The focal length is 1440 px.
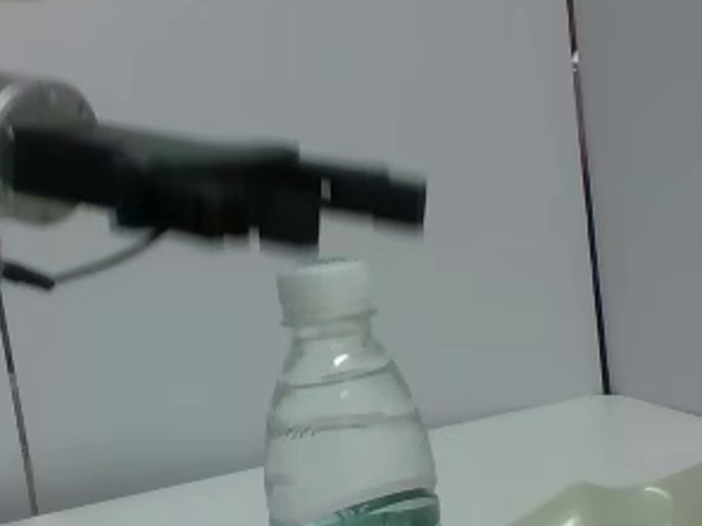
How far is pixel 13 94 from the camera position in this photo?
0.540 m

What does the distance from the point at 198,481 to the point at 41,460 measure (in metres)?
0.101

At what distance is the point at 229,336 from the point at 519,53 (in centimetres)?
27.2

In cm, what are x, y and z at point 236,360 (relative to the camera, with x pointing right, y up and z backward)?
(-7.5, -6.4, -94.7)

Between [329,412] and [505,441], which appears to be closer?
[329,412]

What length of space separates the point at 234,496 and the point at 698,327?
0.311m

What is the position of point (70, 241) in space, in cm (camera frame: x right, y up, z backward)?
(-17.7, 1.3, -90.9)

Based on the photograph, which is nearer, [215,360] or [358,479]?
[358,479]

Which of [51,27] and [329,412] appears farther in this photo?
[51,27]

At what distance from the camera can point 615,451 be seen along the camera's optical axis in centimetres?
87.6

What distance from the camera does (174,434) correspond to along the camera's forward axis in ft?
3.087

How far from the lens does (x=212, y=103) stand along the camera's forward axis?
922 millimetres

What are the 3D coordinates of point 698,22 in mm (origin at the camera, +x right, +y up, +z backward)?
(205, 141, -865)

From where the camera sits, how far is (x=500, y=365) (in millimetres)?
1003

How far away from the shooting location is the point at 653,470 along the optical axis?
2.708 ft

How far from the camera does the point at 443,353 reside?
0.989 metres

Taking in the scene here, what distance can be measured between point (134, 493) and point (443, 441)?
0.207m

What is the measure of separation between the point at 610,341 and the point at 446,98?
20.9 cm

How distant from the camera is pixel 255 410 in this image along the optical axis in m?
0.955

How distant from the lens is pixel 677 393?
0.950 m

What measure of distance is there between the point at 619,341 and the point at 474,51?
22.5 cm
